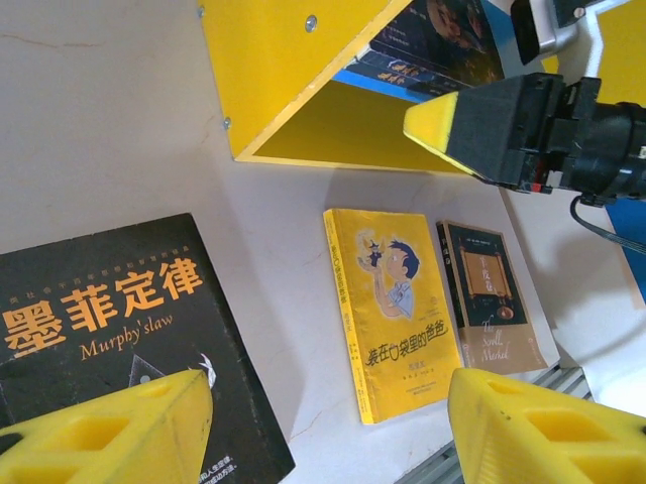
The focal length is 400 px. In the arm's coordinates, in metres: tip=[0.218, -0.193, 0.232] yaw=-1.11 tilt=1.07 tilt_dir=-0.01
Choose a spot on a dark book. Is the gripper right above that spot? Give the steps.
Dark book: pixel (111, 312)
Spot straight below the gripper: (110, 416)
Gap right in the picture: about -0.017 m
Gap up in the picture: about 0.061 m
Picture right, in the arm's axes = (cos(yaw), sin(yaw)) = (cos(-1.11), sin(-1.11)) = (0.445, -0.896)
Picture up, in the arm's axes = (-sin(yaw), cos(yaw)) = (0.896, 0.445)
Move = gap right * picture right + gap up * picture up = -0.017 * (0.445, -0.896) + 0.061 * (0.896, 0.445) = (0.047, 0.042) m
Target = tip + move = (0.218, -0.193) + (0.047, 0.042) = (0.265, -0.151) m
Distance to move = sqrt(0.047^2 + 0.042^2) = 0.063 m
Lined up (within 0.02 m)? 0.063 >= 0.02, so no
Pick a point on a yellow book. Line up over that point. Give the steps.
Yellow book: pixel (402, 348)
Spot straight below the gripper: (110, 416)
Gap right in the picture: about 0.256 m
Gap up in the picture: about 0.068 m
Picture right, in the arm's axes = (cos(yaw), sin(yaw)) = (cos(-1.11), sin(-1.11)) = (0.445, -0.896)
Picture up, in the arm's axes = (-sin(yaw), cos(yaw)) = (0.896, 0.445)
Move = gap right * picture right + gap up * picture up = 0.256 * (0.445, -0.896) + 0.068 * (0.896, 0.445) = (0.175, -0.199) m
Target = tip + move = (0.218, -0.193) + (0.175, -0.199) = (0.393, -0.392) m
Distance to move = sqrt(0.175^2 + (-0.199)^2) = 0.265 m
Already lined up (within 0.02 m)? 0.265 >= 0.02, so no
